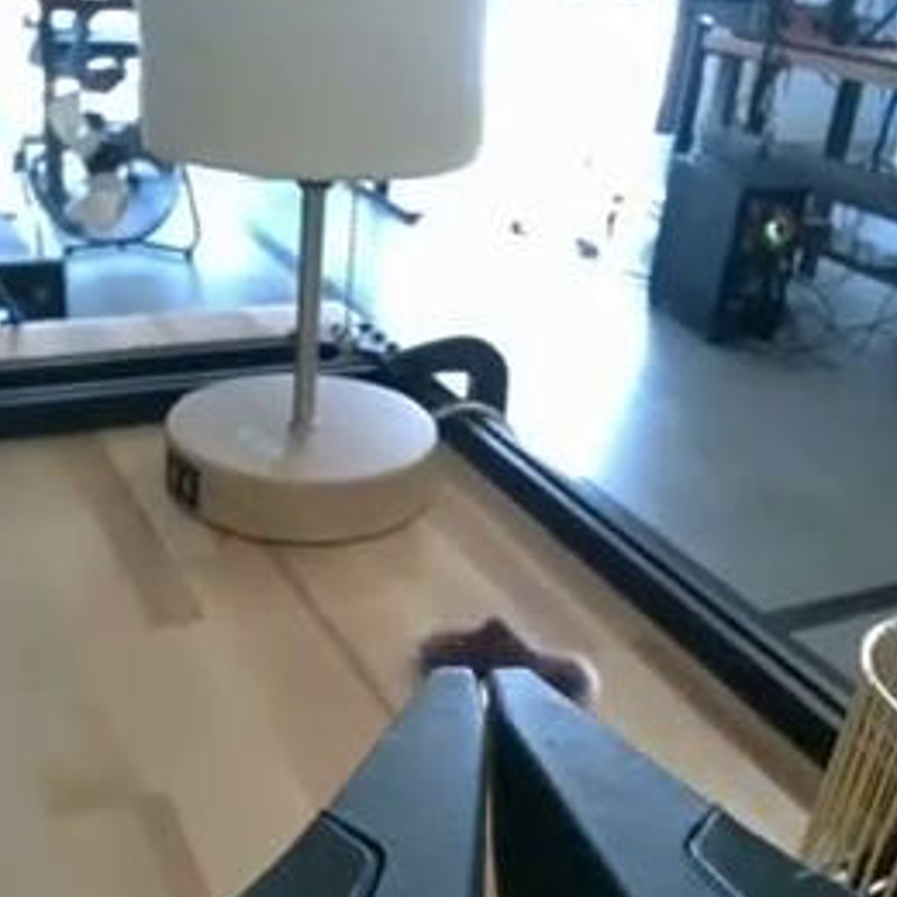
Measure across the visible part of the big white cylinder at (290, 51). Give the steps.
True size ≈ 13.7 cm
Edges: (146, 51), (481, 51)
Apparent size = 481 - 146 = 335 px
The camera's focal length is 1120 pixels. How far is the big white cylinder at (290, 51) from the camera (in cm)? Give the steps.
Distance = focal length × true size / apparent size = 1120 × 13.7 / 335 = 45.8 cm
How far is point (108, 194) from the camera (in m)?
3.691
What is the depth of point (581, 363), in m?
3.213
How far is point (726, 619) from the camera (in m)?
0.474
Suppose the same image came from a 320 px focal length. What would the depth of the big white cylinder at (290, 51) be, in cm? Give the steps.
Distance = focal length × true size / apparent size = 320 × 13.7 / 335 = 13.1 cm
